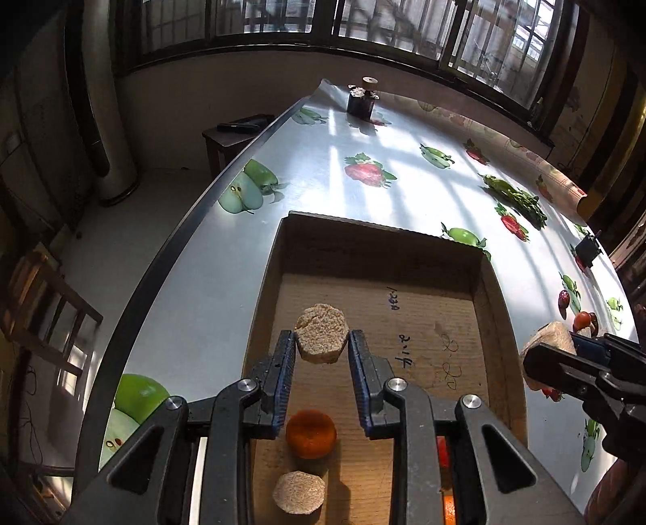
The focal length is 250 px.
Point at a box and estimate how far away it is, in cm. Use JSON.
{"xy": [424, 298], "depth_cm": 21.1}
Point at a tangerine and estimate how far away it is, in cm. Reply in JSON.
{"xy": [310, 429], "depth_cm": 12.0}
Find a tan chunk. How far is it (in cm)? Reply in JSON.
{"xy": [321, 330], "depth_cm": 9.8}
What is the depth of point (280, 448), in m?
0.130
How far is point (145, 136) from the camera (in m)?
1.165
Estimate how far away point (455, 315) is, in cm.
20.5
